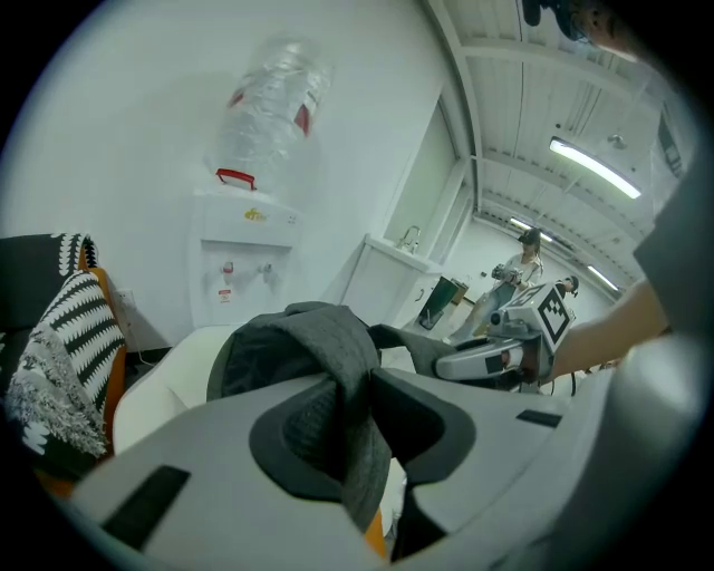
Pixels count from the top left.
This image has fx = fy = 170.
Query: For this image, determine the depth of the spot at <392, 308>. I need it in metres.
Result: approximately 1.183 metres
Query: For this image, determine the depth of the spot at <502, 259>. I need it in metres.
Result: approximately 4.366 metres
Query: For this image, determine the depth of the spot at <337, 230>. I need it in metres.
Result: approximately 1.023 metres
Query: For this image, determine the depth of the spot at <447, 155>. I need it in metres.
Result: approximately 2.010 metres
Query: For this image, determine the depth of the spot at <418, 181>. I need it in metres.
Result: approximately 1.699 metres
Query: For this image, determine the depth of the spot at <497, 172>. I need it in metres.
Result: approximately 2.473 metres
